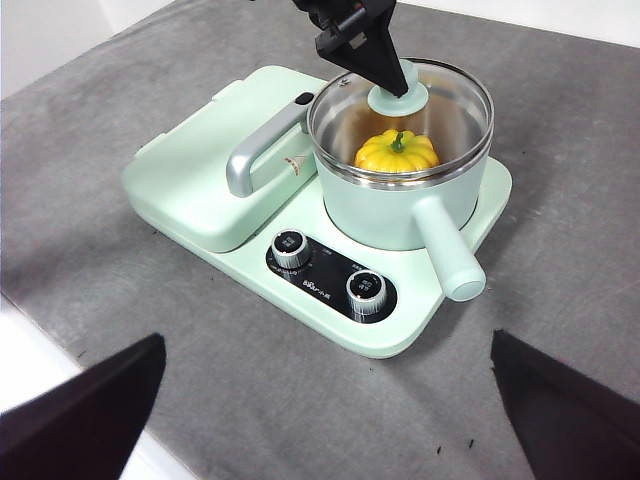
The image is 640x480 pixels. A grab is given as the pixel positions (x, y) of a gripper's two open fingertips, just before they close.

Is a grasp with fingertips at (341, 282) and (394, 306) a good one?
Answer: Yes

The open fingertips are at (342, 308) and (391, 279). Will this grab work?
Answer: No

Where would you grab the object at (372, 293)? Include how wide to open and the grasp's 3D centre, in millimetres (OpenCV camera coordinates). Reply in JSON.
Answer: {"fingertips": [[335, 296], [399, 292]], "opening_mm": 53, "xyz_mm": [33, 48, 382]}

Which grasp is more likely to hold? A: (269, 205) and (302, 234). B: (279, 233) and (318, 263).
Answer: B

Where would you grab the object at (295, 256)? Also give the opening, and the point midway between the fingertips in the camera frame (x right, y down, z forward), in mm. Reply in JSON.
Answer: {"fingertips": [[271, 231], [315, 275]], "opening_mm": 71, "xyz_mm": [-33, 13, 419]}

